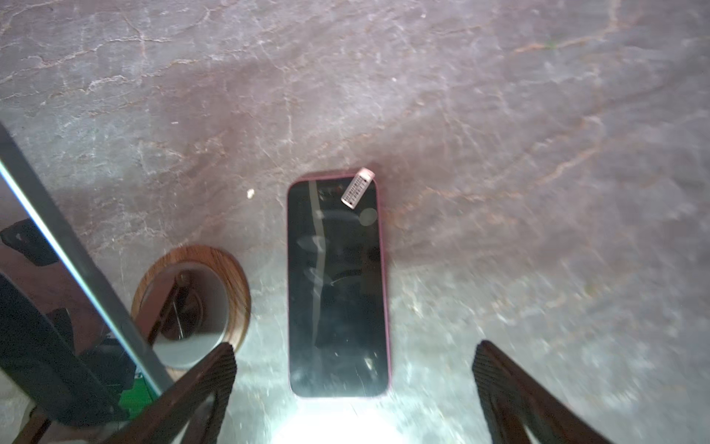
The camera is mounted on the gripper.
Depth of the pink-edged phone from the viewer? Tell me briefly.
=> 0.180 metres, roughly.
Between the pink-edged phone at [338, 284] and the wooden-based phone stand at [192, 300], what's the distance? Tell me briefly.
=> roughly 0.108 metres
Judging by the image, how wide do you think the pink-edged phone is? Tell me briefly.
=> 0.071 metres or so.
Let me know the depth of the wooden-based phone stand. Tell me briefly.
=> Approximately 0.183 metres.
